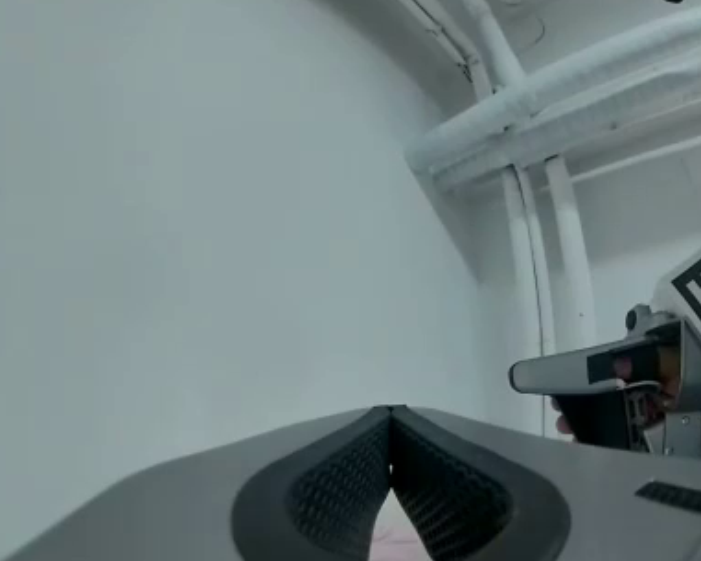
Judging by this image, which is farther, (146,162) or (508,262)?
(508,262)

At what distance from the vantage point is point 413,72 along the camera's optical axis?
49.75 inches

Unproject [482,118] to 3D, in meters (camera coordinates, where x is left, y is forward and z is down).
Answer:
(-0.451, 0.812, -0.571)

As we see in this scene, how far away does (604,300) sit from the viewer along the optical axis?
0.82 metres

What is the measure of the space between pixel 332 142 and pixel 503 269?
0.95 meters

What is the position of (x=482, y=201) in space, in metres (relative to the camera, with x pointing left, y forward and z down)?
(-0.685, 1.308, -0.415)

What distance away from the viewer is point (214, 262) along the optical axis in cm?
57.6

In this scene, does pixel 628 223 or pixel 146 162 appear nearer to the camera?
pixel 146 162

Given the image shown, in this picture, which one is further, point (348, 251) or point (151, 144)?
point (348, 251)

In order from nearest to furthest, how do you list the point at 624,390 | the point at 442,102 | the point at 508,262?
the point at 624,390
the point at 508,262
the point at 442,102

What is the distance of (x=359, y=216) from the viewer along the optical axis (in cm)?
85.9

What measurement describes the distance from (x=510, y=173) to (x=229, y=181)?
3.480ft

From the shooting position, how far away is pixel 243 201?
2.094ft

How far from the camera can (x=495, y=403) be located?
1120 millimetres

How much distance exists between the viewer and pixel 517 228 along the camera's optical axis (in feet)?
3.15

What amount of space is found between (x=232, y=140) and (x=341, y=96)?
19.08 inches

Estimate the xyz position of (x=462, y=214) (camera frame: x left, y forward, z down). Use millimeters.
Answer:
(-555, 1284, -332)

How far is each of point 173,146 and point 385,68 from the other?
3.476 feet

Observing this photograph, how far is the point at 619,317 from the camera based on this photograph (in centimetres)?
77.3

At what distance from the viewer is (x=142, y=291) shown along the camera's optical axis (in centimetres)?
48.0

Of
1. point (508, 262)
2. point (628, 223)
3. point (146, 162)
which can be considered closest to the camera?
point (146, 162)

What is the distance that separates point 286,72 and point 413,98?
28.87 inches

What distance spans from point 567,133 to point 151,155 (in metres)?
1.26
